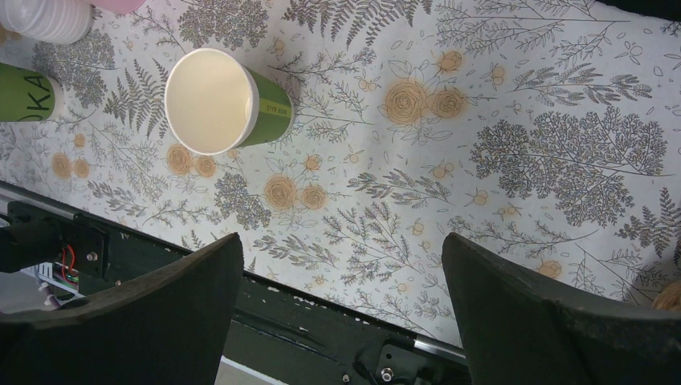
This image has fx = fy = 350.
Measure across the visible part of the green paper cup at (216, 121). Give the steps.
True size ≈ 8.4 cm
Opposite edges: (198, 152), (249, 70)
Size in the image = √((249 − 198)² + (152 − 70)²) = 97 px
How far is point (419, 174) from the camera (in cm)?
35.4
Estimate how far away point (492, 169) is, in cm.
33.3
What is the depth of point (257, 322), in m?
0.439
